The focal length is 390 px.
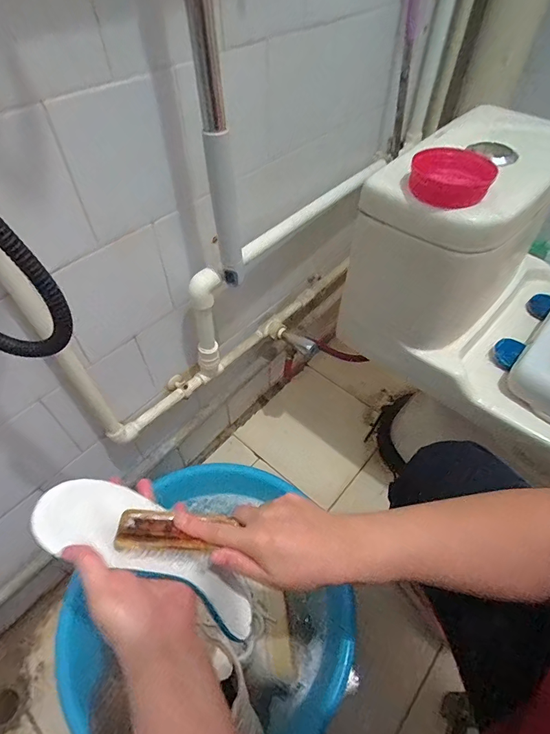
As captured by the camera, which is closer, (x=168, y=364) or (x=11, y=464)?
(x=11, y=464)

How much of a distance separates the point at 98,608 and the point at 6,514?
0.374 meters

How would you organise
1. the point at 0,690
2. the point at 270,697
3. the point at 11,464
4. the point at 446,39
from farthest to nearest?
the point at 446,39 > the point at 0,690 > the point at 270,697 > the point at 11,464

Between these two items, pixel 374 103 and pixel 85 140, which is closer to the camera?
pixel 85 140

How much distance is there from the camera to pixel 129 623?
11.51 inches

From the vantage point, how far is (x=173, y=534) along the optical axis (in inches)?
14.00

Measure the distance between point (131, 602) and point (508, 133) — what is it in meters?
0.769

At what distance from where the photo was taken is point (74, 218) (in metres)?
0.424

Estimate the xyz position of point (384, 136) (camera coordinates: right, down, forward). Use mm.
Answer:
(230, -486, 826)

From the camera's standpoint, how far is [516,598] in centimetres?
32.7

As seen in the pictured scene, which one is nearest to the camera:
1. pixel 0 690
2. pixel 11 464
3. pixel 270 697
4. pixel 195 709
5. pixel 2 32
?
pixel 195 709

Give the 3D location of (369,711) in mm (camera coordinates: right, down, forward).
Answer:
(161, 587, 666)

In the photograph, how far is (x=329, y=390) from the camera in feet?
3.546

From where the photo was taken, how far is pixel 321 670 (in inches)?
24.90

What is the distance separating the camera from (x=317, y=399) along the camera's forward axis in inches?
41.85

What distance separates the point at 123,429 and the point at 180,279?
255mm

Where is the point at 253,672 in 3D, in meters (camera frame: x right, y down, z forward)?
(-0.033, 0.486, 0.622)

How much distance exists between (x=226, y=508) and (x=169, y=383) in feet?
0.938

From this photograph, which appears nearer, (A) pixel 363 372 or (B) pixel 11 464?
(B) pixel 11 464

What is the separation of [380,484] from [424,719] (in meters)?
0.404

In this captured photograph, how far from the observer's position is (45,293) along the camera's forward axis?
0.283 metres

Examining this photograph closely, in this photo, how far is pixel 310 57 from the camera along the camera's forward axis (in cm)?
76.4

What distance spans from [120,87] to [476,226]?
1.334 feet
